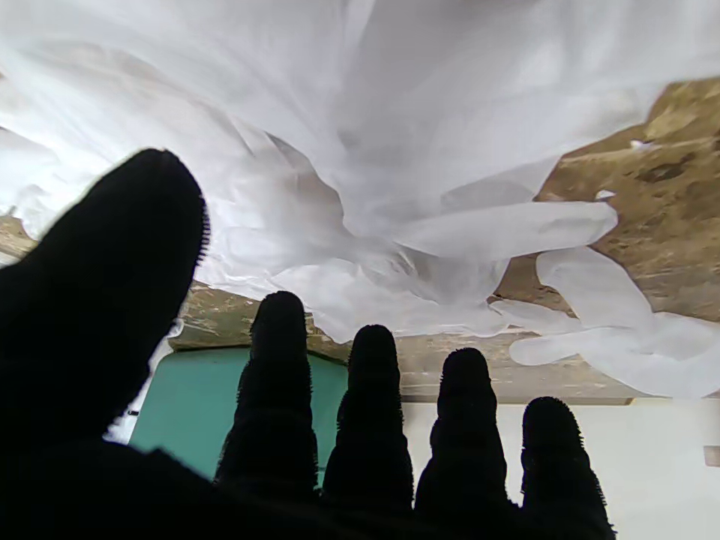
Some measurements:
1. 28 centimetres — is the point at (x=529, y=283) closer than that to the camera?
yes
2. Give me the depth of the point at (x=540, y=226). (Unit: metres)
~0.144 metres
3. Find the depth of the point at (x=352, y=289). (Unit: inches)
~8.5 inches
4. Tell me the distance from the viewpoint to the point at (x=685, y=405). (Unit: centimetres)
~44.6 centimetres
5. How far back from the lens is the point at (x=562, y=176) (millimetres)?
~122 millimetres
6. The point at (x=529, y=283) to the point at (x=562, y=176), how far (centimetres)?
~8.0 centimetres
